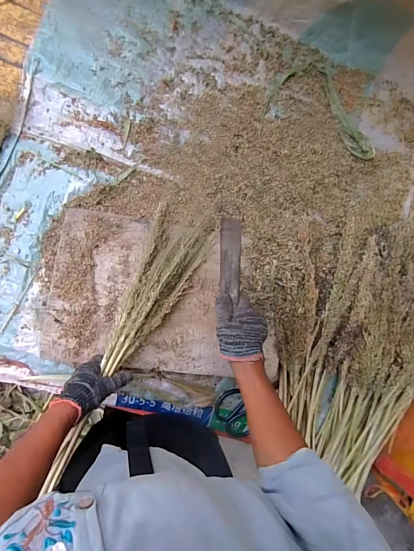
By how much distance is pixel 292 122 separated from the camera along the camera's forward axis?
2.475 feet

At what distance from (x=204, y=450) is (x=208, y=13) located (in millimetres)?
948

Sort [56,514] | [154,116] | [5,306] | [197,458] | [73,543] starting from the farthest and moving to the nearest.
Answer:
1. [154,116]
2. [5,306]
3. [197,458]
4. [56,514]
5. [73,543]

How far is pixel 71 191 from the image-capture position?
671mm

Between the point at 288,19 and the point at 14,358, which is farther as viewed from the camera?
the point at 288,19

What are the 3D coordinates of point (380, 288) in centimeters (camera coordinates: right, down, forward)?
(37.6, 2.7, 68.7)

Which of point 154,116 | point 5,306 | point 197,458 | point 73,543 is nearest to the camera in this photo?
point 73,543

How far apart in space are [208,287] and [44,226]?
364 millimetres

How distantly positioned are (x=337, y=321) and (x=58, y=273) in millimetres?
581

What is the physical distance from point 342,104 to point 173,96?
16.11 inches

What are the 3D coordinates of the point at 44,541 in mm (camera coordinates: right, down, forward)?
(-126, 206, 245)

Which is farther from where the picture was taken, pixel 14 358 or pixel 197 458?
pixel 14 358

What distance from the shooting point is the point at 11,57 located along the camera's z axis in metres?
0.674

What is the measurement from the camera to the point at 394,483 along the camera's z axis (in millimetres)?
656

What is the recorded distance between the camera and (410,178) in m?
0.804

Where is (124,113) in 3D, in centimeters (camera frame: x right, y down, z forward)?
(-18.1, -35.7, 69.9)

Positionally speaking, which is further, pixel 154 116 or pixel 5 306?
pixel 154 116

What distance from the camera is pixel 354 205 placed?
773mm

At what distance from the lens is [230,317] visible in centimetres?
51.8

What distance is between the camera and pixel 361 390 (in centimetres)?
68.0

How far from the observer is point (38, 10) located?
0.687 m

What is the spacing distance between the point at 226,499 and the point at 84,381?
11.76 inches

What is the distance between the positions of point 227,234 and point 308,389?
0.416m
